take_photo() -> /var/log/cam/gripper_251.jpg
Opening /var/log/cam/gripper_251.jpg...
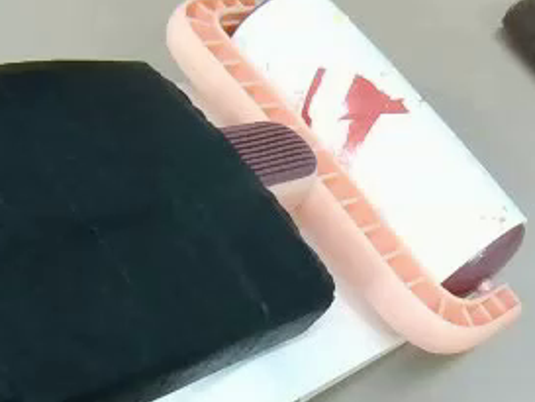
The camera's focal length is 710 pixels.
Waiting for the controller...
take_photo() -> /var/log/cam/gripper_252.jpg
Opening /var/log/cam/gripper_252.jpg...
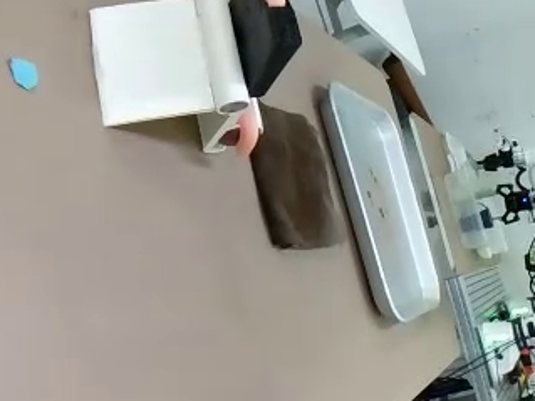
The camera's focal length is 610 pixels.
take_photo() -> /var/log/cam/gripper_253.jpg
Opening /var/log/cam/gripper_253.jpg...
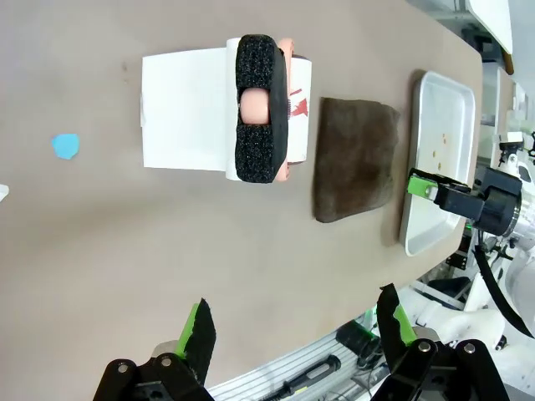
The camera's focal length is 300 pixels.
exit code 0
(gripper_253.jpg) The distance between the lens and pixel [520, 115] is 136 cm.
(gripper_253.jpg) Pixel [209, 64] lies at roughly 22 cm from the camera.
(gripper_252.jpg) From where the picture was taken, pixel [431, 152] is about 225 cm away.
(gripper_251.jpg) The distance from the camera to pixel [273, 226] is 15 cm.
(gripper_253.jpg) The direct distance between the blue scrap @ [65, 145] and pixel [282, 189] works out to 24 cm.
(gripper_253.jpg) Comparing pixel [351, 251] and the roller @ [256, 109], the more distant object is pixel [351, 251].
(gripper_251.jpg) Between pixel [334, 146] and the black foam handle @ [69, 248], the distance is 10 cm.
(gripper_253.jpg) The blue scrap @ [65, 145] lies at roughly 22 cm from the camera.
